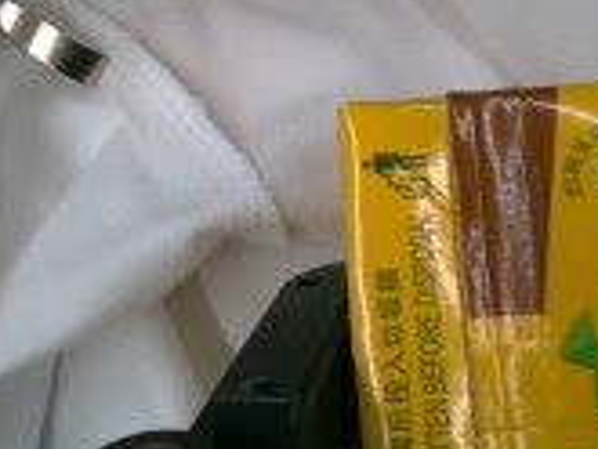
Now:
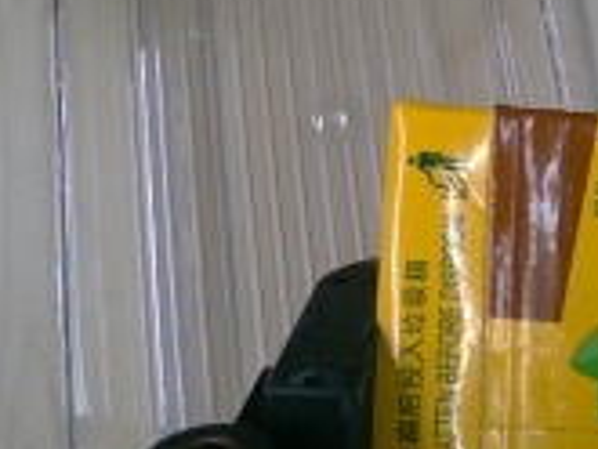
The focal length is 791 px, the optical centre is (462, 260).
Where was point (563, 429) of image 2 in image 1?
moved
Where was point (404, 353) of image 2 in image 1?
moved
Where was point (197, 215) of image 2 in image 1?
out of view
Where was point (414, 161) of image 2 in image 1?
moved
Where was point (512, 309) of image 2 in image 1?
moved
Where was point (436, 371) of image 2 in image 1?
moved
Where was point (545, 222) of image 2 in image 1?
moved
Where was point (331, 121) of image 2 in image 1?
out of view
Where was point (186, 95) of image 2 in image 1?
out of view
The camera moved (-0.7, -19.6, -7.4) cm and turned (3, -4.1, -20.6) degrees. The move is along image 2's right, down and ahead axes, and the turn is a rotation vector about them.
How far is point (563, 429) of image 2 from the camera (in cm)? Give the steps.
Match in image 1: it moved, so can't triangulate
Depth by eye ~ 7.9 cm
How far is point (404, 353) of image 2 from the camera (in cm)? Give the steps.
Match in image 1: it moved, so can't triangulate
Depth by eye ~ 8.2 cm
